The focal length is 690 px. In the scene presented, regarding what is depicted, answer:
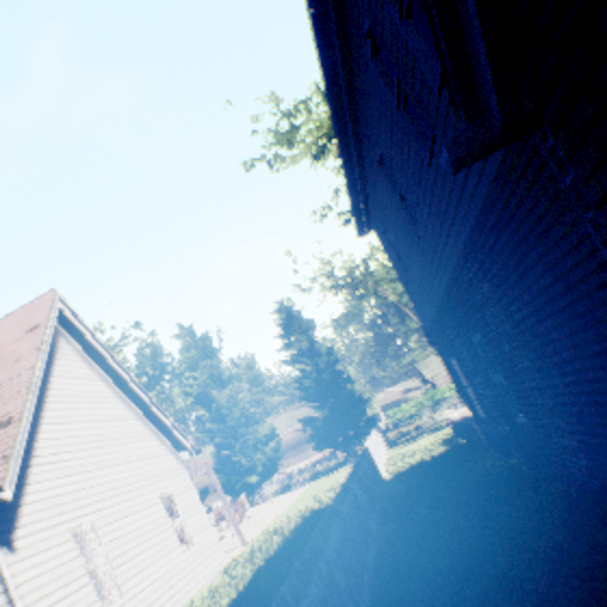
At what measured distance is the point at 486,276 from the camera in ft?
29.2

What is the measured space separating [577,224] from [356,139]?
8.59m

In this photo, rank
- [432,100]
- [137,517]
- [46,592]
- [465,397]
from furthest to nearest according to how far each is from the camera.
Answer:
1. [465,397]
2. [137,517]
3. [46,592]
4. [432,100]

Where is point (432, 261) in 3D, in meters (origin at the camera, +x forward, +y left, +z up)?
(12.45, -2.11, 0.64)

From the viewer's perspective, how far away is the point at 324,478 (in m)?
41.7

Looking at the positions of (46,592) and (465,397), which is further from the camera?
(465,397)

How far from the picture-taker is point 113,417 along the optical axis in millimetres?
16452

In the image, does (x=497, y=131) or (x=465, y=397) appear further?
(x=465, y=397)

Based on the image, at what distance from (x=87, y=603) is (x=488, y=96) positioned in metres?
10.9

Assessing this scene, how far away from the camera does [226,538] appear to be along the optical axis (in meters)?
28.2

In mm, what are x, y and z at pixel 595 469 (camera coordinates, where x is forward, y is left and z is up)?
(8346, -3265, -1946)

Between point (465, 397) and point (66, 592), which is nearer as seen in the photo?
point (66, 592)

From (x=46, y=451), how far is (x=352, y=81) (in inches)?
329

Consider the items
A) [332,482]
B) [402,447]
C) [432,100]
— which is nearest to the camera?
[432,100]

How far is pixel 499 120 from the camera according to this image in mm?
3355

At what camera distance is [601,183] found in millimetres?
2940

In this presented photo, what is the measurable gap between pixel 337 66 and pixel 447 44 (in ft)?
24.9

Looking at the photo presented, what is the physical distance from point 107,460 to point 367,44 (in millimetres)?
10275

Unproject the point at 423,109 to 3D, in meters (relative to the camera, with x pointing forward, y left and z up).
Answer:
(7.90, -1.21, 2.00)

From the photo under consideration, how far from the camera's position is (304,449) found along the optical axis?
222 ft

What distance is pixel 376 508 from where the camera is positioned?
15.3 m

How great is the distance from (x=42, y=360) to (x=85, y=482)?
2616 millimetres

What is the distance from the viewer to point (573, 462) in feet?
30.0
